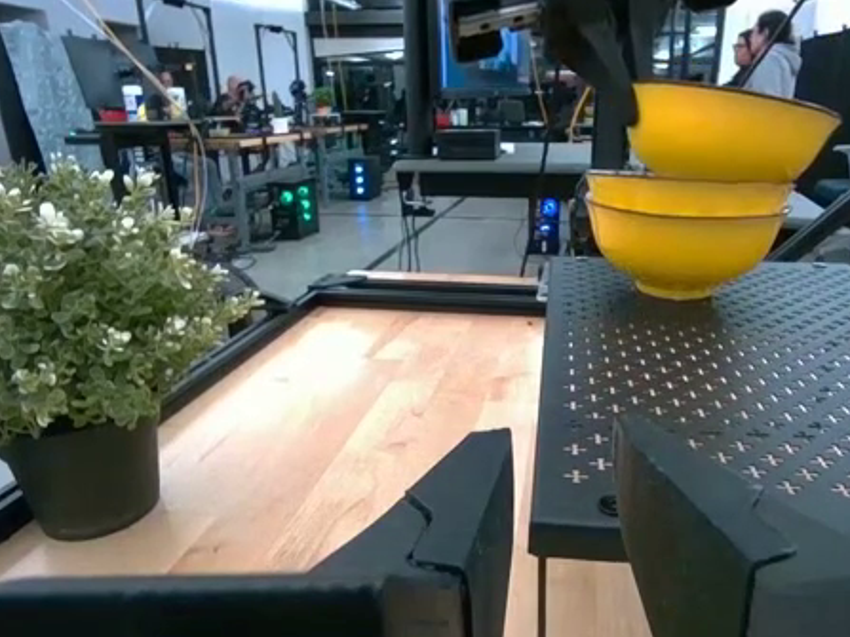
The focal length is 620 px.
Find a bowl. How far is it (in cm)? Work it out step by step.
Pixel: (712, 134)
Edges: (636, 124), (821, 147)
Apparent size = sqrt((821 - 636)^2 + (147 - 124)^2) = 186 px
True size ≈ 10.2 cm
Distance from the camera = focal length * true size / apparent size = 620 * 10.2 / 186 = 34.0 cm
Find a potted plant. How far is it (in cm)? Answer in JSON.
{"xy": [57, 312], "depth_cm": 28.9}
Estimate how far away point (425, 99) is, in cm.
104.5
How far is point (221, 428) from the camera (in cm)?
48.9
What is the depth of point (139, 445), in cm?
36.9
